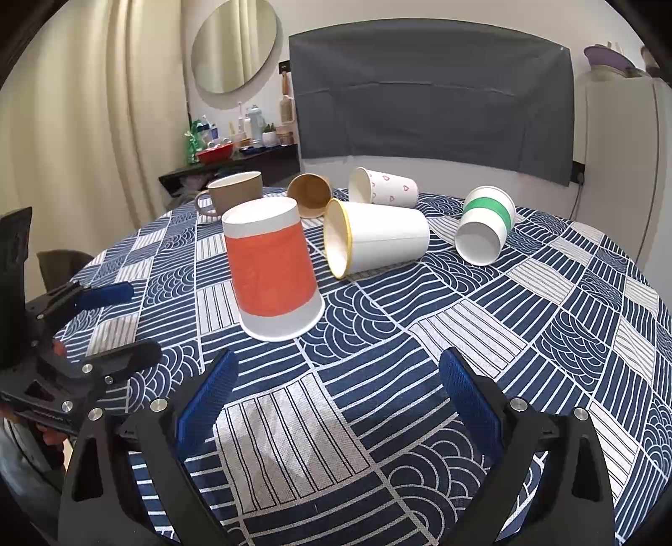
Estimate depth: point (218, 356). Report lengths in centimetres. Format: JSON
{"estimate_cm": 10.0}
Say the depth of point (330, 295). Report lengths in centimetres. Format: JSON
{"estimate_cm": 23.1}
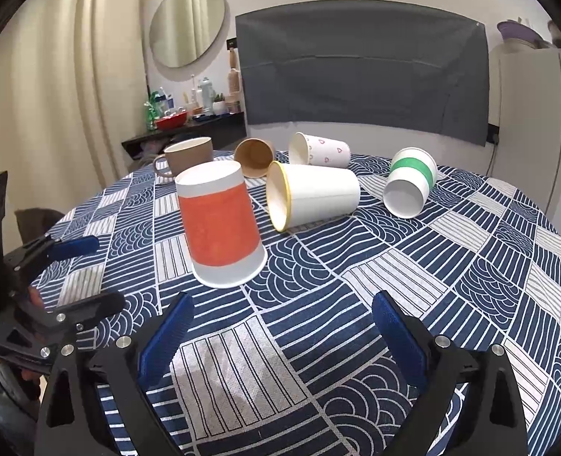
Estimate depth: point (210, 392). Report lengths in centimetres. Format: JSON
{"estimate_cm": 11.0}
Say the depth of point (207, 393). Report lengths in centimetres. Format: JSON
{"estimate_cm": 10.9}
